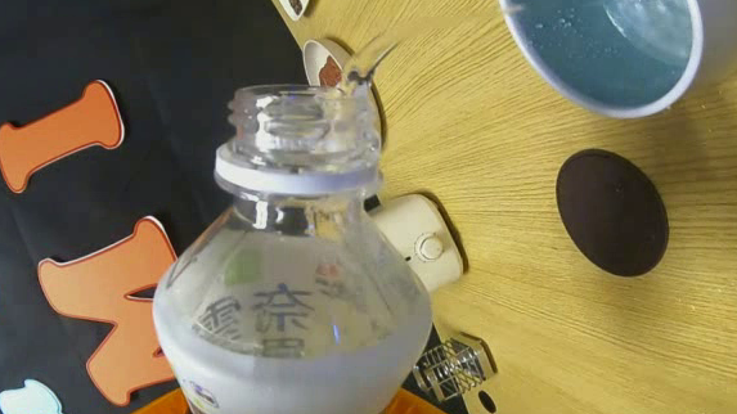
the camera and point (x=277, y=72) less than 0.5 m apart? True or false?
false
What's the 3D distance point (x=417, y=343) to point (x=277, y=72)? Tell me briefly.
I'd say 0.776 m.
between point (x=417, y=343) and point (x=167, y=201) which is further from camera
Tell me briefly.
point (x=167, y=201)
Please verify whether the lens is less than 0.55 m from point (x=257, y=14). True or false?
false
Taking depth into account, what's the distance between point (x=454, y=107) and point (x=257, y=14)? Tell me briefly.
Looks like 0.566 m.
